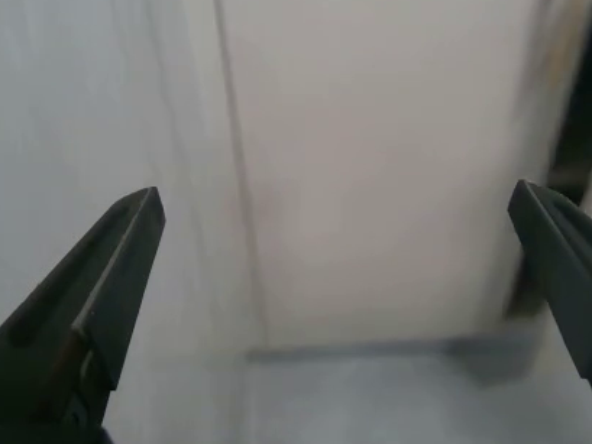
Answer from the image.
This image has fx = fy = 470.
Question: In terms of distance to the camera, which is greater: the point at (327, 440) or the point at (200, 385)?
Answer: the point at (327, 440)

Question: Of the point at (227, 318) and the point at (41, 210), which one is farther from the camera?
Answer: the point at (227, 318)

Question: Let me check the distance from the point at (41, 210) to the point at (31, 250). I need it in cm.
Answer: approximately 1.9 cm

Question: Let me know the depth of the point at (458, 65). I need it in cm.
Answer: approximately 48.9 cm

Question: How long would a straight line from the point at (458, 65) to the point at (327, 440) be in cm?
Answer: approximately 60.9 cm

